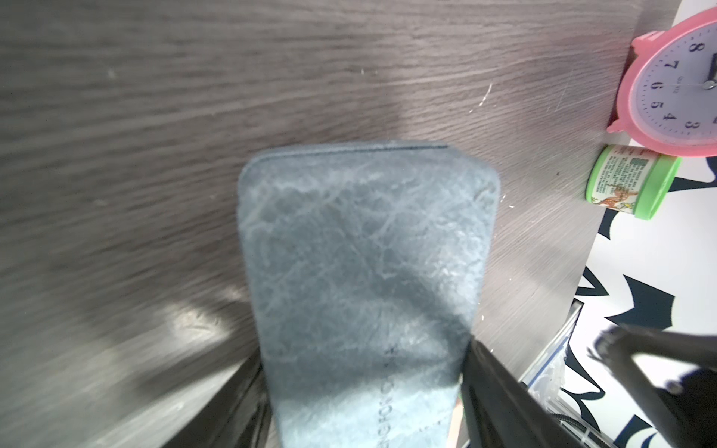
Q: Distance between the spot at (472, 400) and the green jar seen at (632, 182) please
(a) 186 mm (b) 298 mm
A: (b)
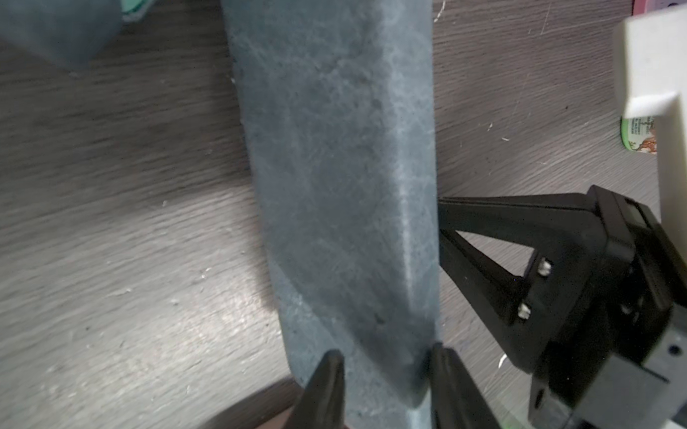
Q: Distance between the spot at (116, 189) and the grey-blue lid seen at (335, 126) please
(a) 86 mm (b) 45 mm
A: (a)
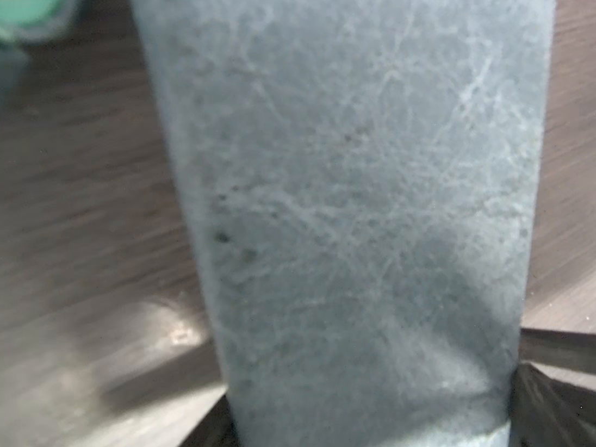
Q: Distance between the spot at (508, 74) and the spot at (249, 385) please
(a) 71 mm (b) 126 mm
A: (a)
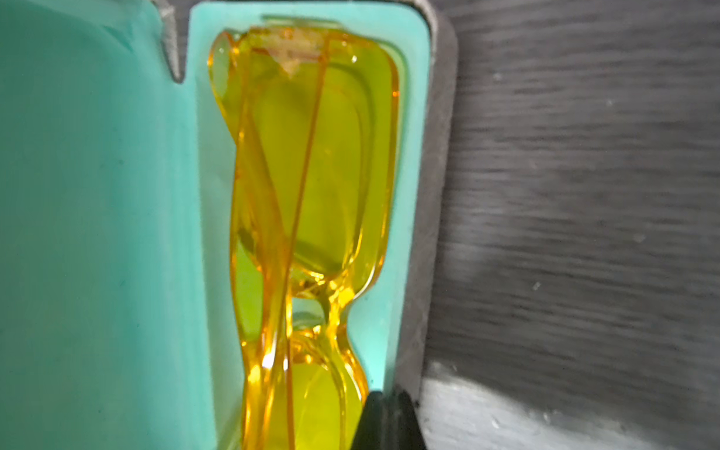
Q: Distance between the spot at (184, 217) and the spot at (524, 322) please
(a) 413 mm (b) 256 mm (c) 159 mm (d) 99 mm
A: (d)
